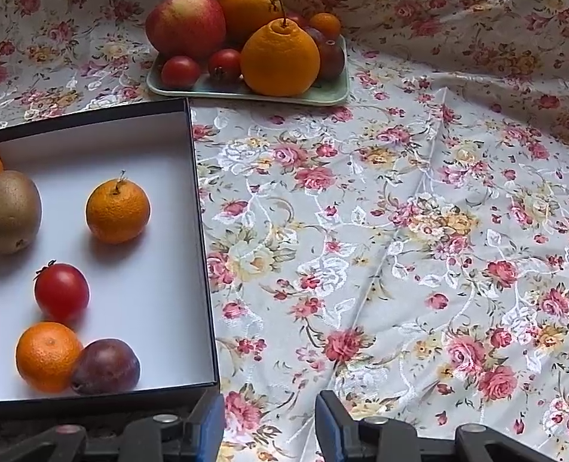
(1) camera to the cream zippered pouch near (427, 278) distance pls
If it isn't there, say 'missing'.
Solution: missing
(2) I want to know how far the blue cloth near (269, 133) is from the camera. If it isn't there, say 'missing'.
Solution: missing
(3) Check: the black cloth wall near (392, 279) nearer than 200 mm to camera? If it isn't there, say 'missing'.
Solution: missing
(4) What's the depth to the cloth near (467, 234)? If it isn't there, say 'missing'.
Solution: 316 mm
